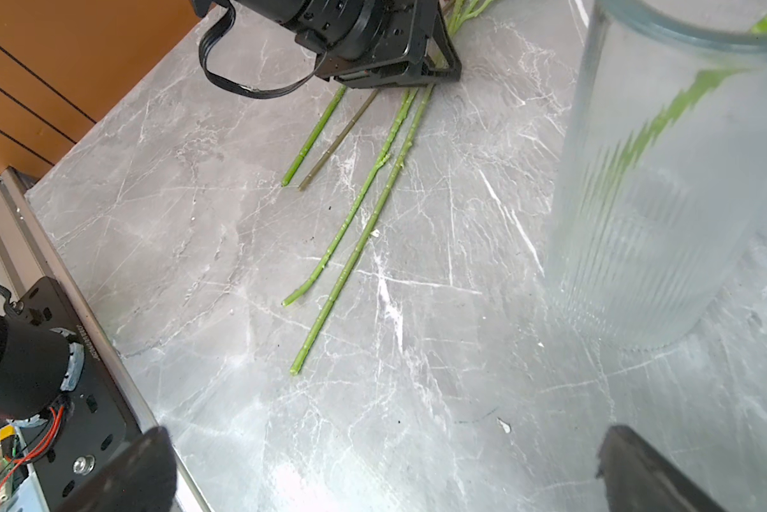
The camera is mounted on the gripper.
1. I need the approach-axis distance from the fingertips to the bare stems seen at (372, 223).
That'd be 228 millimetres.
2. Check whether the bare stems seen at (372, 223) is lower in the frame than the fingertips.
No.
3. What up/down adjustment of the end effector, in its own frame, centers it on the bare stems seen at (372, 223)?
It's 76 millimetres down.
